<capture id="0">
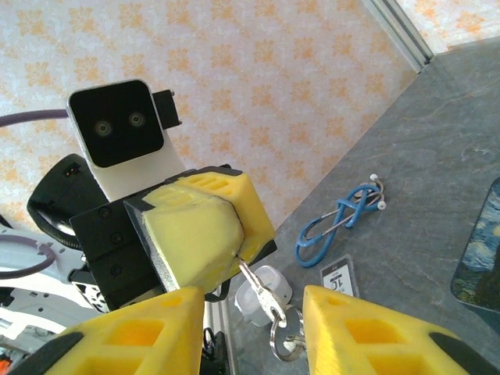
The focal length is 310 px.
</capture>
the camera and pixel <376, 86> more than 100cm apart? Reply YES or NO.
NO
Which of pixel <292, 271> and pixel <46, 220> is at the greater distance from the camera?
Pixel <292, 271>
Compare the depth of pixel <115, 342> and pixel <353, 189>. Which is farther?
Pixel <353, 189>
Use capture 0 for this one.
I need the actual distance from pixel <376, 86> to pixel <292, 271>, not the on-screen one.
49cm
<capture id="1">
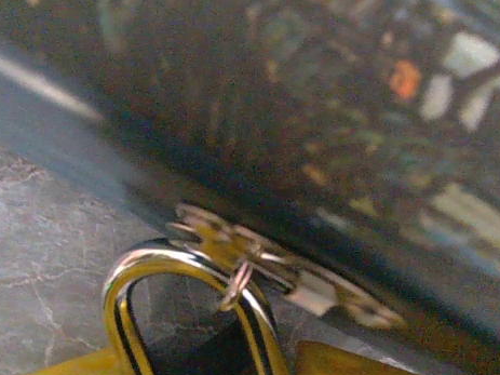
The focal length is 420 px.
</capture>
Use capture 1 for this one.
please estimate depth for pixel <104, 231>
9cm
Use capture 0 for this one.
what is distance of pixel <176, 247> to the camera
11cm
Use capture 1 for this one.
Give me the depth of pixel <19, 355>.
9cm
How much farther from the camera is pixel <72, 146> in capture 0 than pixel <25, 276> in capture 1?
56cm
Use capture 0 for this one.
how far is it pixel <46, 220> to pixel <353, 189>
49cm
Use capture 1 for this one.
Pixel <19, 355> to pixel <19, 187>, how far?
4cm
